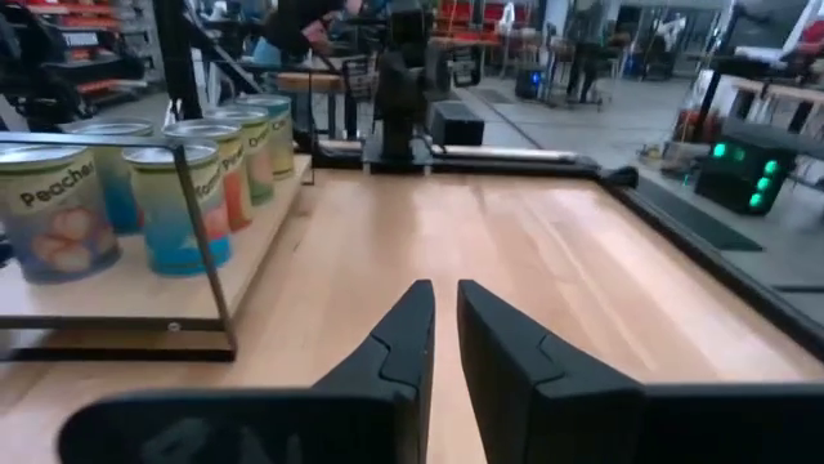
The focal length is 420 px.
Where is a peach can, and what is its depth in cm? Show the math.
Position in the image: (57, 221)
Opposite edges: (34, 145), (73, 279)
Apparent span = √((73 - 34)² + (279 - 145)²) = 140 px
Actual span ≈ 10.5 cm
Distance = focal length · actual span / apparent span = 420 · 10.5 / 140 = 31.5 cm
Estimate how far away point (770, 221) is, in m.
3.02
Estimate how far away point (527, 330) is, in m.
0.07
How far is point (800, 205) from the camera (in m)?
3.33
